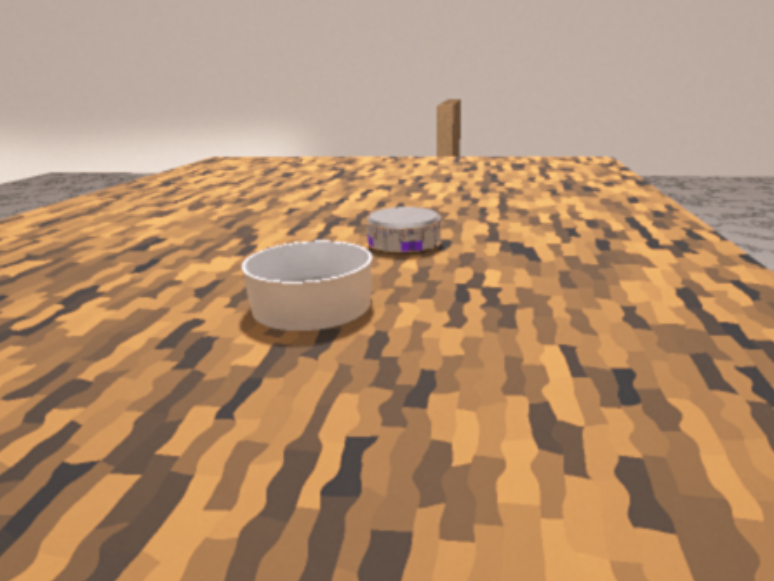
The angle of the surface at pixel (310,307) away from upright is 4°.
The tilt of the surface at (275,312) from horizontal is 85°.
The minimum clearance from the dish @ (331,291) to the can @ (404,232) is 9.3 cm.
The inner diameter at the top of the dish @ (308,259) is 10.3 cm.
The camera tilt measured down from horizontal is 22°.
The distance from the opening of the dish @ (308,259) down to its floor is 3.5 cm.
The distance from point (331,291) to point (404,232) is 18.4 cm.
